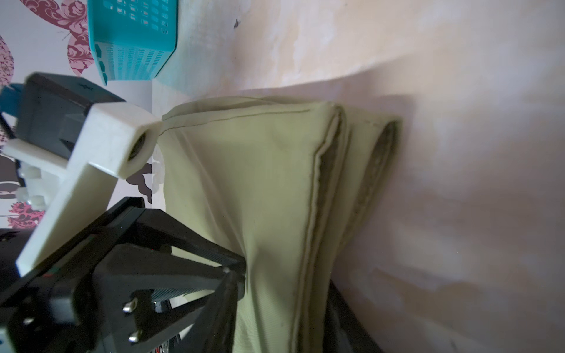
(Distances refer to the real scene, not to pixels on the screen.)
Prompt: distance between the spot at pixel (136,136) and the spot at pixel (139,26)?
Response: The straight-line distance between the spot at pixel (136,136) and the spot at pixel (139,26) is 28.2cm.

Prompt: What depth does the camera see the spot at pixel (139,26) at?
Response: Judging by eye, the spot at pixel (139,26) is 28.1cm from the camera.

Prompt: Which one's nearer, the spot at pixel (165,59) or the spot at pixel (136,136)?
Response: Of the spot at pixel (165,59) and the spot at pixel (136,136), the camera is closer to the spot at pixel (136,136).

